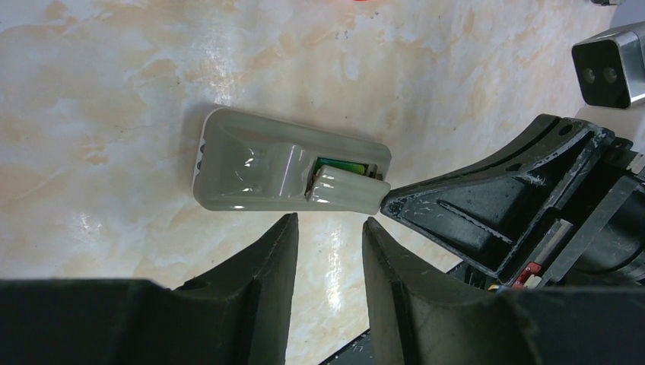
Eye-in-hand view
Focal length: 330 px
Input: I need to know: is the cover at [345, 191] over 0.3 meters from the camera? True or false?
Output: false
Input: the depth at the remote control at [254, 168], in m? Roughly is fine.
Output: roughly 0.16 meters
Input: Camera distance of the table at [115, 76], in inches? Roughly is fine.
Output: roughly 5 inches
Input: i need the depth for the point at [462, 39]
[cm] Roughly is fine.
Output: roughly 27 centimeters
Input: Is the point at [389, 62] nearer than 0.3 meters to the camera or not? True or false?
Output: true
